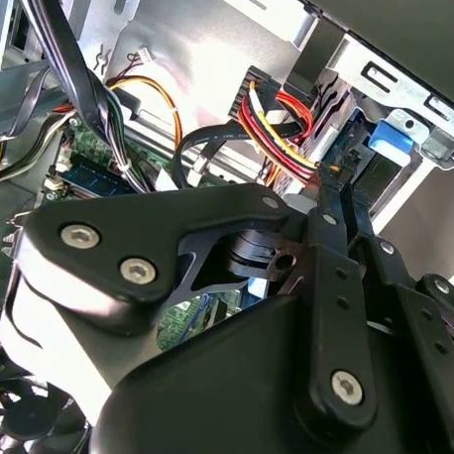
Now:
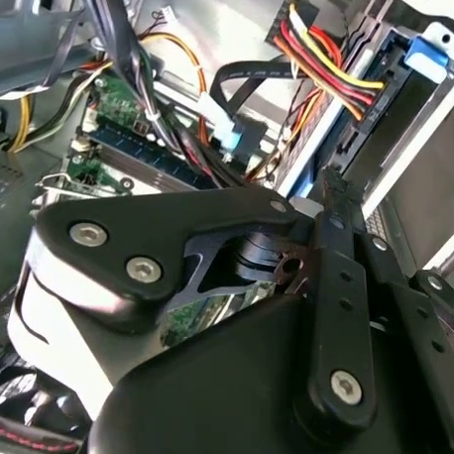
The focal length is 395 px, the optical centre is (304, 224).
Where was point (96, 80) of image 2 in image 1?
[70, 120]
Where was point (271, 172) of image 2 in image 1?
hidden
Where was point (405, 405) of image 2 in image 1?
on the gripper
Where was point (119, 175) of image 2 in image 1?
hidden
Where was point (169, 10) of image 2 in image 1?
[145, 52]
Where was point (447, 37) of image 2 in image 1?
[410, 122]
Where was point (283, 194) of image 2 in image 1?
hidden
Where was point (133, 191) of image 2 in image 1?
hidden
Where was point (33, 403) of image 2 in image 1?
out of view
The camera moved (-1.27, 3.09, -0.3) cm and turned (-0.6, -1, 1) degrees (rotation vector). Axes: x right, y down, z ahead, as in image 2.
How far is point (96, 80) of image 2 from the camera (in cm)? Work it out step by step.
In image 1: (70, 120)
Lens distortion: small
Without the rotation = (70, 120) rotated by (0.6, 1, -1) degrees = (77, 121)
Parallax in y = 121 - 80 = 41 px
Pixels from centre = 121 - 224 = -103 px
Depth = (focal length * move down - pixels from centre * move ahead) / parallax = (395 * 3.09 - (-103) * (-0.3)) / 41 = (1220.55 - 30.9) / 41 = 1189.65 / 41 = 29.0 cm
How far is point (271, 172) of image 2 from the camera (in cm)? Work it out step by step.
In image 1: hidden, so can't triangulate
Estimated depth ~ 27.4 cm
